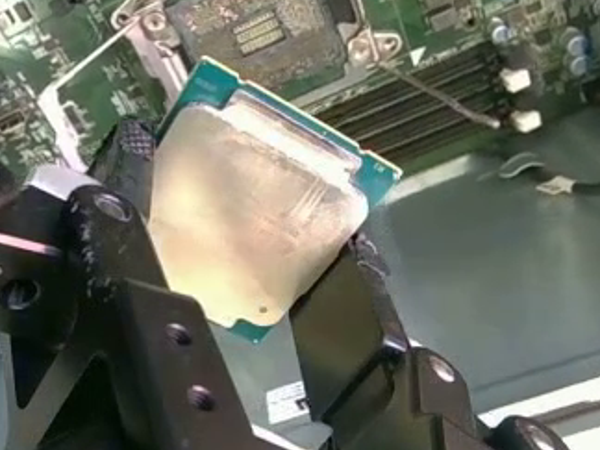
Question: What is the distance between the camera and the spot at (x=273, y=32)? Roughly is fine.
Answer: 30cm or so.

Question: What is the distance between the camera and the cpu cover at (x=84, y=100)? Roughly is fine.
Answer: 31cm or so.

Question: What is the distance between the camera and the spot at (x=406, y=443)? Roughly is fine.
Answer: 10cm or so.

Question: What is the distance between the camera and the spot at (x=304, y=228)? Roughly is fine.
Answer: 15cm or so.

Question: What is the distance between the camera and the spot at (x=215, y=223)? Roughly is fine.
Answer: 14cm or so.

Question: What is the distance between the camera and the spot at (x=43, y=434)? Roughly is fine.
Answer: 9cm or so.

